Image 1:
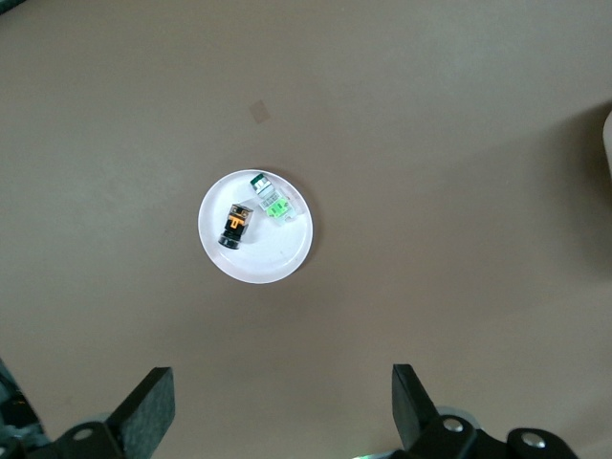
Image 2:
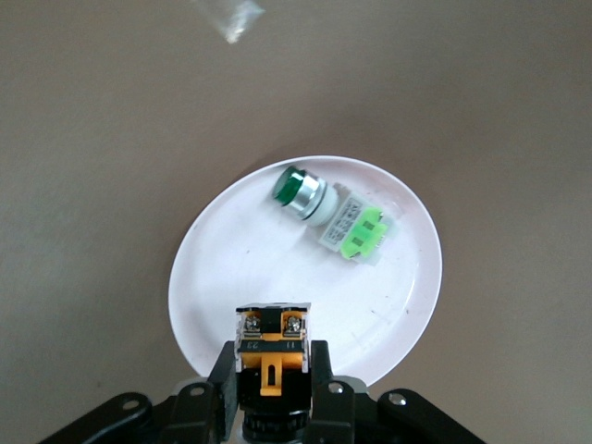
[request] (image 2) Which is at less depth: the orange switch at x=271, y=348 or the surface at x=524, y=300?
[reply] Of the orange switch at x=271, y=348 and the surface at x=524, y=300, the one in front from the camera's view is the orange switch at x=271, y=348.
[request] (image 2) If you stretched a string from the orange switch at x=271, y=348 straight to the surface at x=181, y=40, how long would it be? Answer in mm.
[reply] Going straight from the orange switch at x=271, y=348 to the surface at x=181, y=40 covers 165 mm.
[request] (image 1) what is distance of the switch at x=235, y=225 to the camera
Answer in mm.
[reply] The switch at x=235, y=225 has a depth from the camera of 568 mm.
